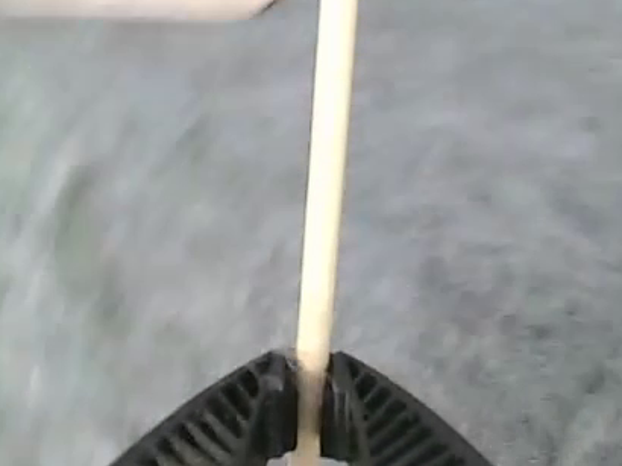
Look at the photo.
I need to know if the wooden chopstick near column 328, row 155 is closer than 6 centimetres to the camera.
a: No
b: Yes
Answer: a
Which is nearer in depth, the surface at column 310, row 325 or the surface at column 572, row 32?
a: the surface at column 572, row 32
b: the surface at column 310, row 325
Answer: b
Estimate the real-world distance between the surface at column 572, row 32 and the surface at column 483, row 339.
a: 11.0 centimetres
b: 6.3 centimetres
Answer: a
Quick check: how far is the surface at column 363, row 79 from the wooden chopstick near column 328, row 155?
a: 5.1 centimetres
b: 43.8 centimetres
c: 10.4 centimetres
d: 21.3 centimetres
Answer: c
From this vantage point, how far off is the surface at column 483, row 339?
a: 19.9 centimetres
b: 42.1 centimetres
Answer: a
What depth would a depth sensor at the camera report for the surface at column 577, row 67?
a: 103.9 centimetres
b: 22.5 centimetres
c: 48.4 centimetres
d: 10.5 centimetres
Answer: b
